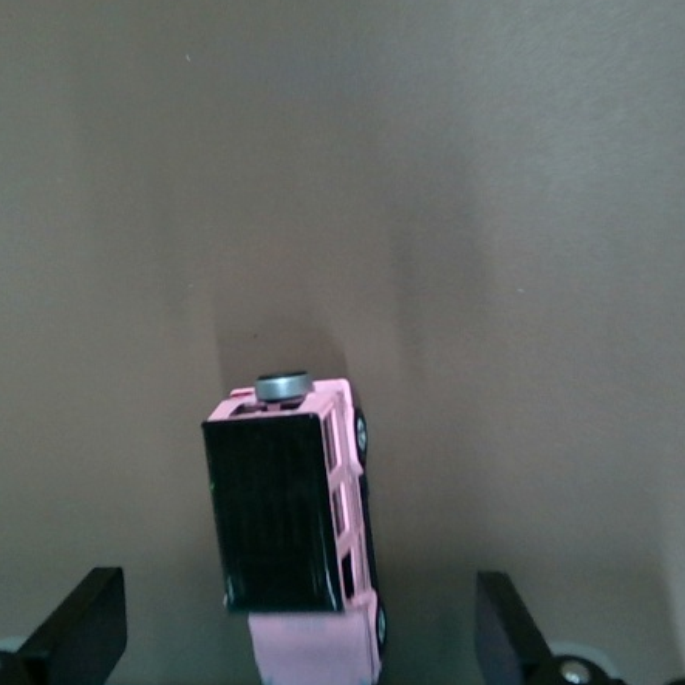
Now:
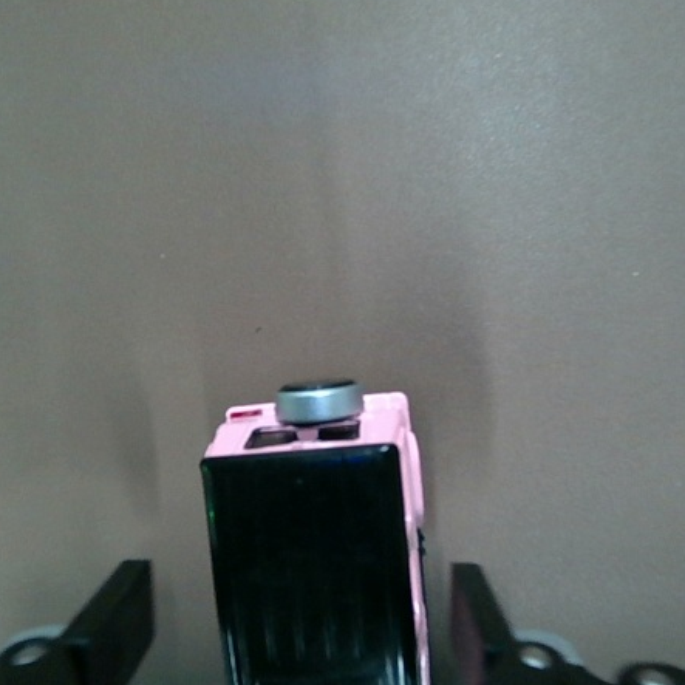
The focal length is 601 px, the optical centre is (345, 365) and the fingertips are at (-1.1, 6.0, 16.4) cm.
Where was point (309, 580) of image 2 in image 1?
[265, 498]
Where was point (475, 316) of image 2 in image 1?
[408, 325]
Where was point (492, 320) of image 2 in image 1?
[419, 327]
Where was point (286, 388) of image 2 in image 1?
[261, 377]
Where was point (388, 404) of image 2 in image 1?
[332, 387]
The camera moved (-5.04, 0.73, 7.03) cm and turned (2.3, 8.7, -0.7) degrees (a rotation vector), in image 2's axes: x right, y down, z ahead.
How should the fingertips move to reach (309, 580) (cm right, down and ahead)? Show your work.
Match in image 1: (265, 498)
Lens distortion: small
Without the rotation = (265, 498) rotated by (-2.3, -8.7, 0.7) degrees = (166, 527)
Shift in x = 166 - 309 = -143 px
Pixels from centre = 166 - 345 = -179 px
Depth = (focal length * move right - pixels from centre * move ahead) / shift = (601 * (-5.04) - (-179) * 7.03) / (-143) = (-3029.04 - (-1258.37)) / (-143) = -1770.67 / (-143) = 12.4 cm
Right of the camera = (x - centre x) * depth / focal length = (309 - 345) * 12.4 / 601 = -0.7 cm
Down from the camera = (y - centre y) * depth / focal length = (580 - 365) * 12.4 / 601 = 4.4 cm
Offset = (right, down, depth) - fingertips = (-0.7, 4.4, 12.4) - (-1.1, 6.0, 16.4) = (0.4, -1.6, -4.0) cm
Between the fingers? no
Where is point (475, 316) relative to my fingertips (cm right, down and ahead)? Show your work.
Match in image 1: (408, 325)
Lens distortion: small
Without the rotation = (408, 325) rotated by (-2.3, -8.7, 0.7) degrees = (317, 350)
Shift in x = 317 - 475 = -158 px
Pixels from centre = 317 - 345 = -28 px
Depth = (focal length * move right - pixels from centre * move ahead) / shift = (601 * (-5.04) - (-28) * 7.03) / (-158) = (-3029.04 - (-196.84)) / (-158) = -2832.2 / (-158) = 17.9 cm
Right of the camera = (x - centre x) * depth / focal length = (475 - 345) * 17.9 / 601 = 3.9 cm
Down from the camera = (y - centre y) * depth / focal length = (316 - 365) * 17.9 / 601 = -1.5 cm
Offset = (right, down, depth) - fingertips = (3.9, -1.5, 17.9) - (-1.1, 6.0, 16.4) = (5.0, -7.5, 1.5) cm
Between the fingers? no
